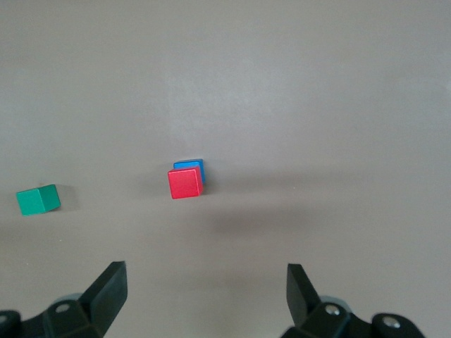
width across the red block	5.5 cm
